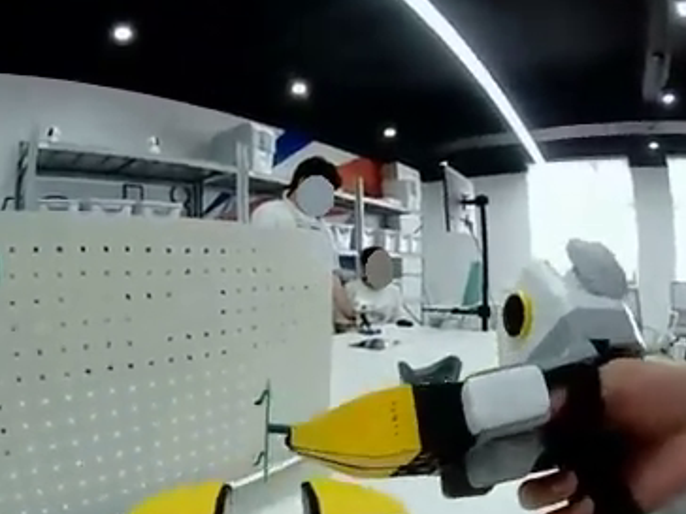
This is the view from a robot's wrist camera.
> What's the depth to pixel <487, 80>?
Depth: 295 cm.
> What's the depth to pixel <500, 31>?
Depth: 290 cm.
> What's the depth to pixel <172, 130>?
Depth: 301 cm.
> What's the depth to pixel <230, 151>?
Depth: 310 cm.
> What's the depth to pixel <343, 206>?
Depth: 423 cm.
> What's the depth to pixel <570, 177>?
Depth: 508 cm.
